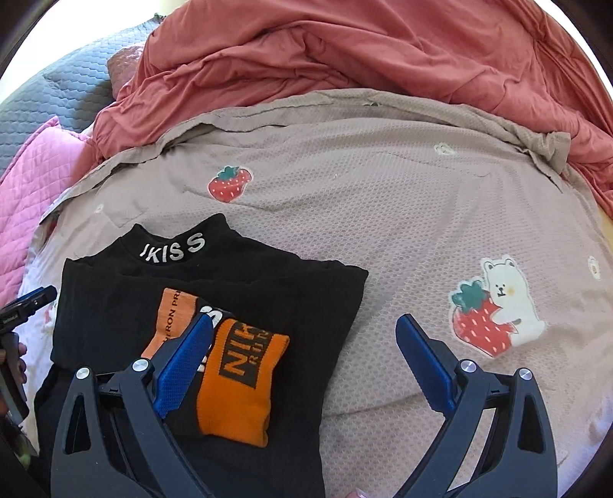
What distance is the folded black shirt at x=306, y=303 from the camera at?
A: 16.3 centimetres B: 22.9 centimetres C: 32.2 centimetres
A
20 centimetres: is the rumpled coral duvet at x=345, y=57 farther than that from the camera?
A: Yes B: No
A
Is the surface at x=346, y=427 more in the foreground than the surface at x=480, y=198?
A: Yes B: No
A
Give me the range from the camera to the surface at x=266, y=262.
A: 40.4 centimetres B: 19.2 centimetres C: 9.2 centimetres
B
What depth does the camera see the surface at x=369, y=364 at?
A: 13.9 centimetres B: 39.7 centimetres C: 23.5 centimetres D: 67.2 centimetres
A
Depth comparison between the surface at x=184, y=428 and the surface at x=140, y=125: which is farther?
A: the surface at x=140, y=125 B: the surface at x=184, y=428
A
